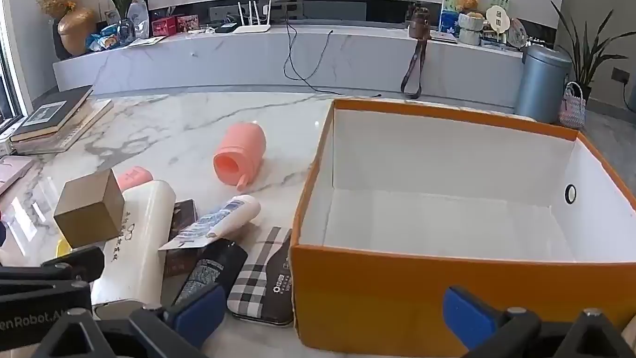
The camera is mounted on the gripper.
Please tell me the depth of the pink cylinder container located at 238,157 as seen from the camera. Roughly 40 cm
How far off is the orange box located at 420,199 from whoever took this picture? Roughly 41 cm
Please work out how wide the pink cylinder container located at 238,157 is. Roughly 6 cm
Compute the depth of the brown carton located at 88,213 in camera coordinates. Roughly 26 cm
